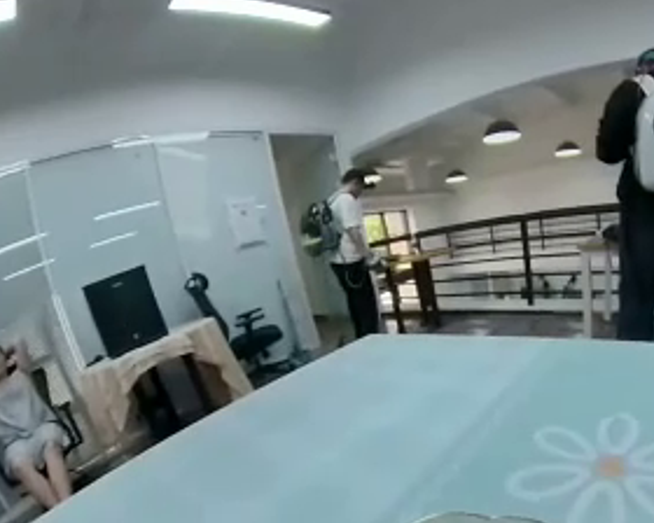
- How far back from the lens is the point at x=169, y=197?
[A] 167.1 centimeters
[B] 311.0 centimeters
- [B]
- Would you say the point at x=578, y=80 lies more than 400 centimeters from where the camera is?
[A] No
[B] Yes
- [A]
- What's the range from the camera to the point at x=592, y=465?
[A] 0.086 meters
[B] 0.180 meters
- [B]
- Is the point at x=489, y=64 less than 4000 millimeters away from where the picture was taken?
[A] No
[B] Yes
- [B]
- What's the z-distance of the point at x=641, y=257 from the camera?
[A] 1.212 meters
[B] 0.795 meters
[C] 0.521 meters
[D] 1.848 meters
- [A]
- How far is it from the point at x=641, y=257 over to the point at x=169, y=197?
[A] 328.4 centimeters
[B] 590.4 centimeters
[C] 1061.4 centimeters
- [A]
